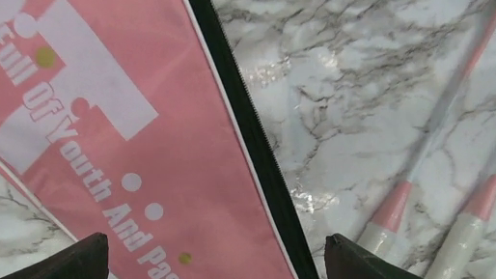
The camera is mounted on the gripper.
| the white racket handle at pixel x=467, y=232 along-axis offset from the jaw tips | 0.11 meters. |
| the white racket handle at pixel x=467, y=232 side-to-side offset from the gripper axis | Right 0.22 meters. |
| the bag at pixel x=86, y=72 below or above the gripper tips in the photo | Above. |
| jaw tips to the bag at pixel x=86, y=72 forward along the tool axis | 0.11 meters. |
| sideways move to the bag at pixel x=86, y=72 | Left 0.08 meters. |
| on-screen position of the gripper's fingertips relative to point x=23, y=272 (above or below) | Above. |
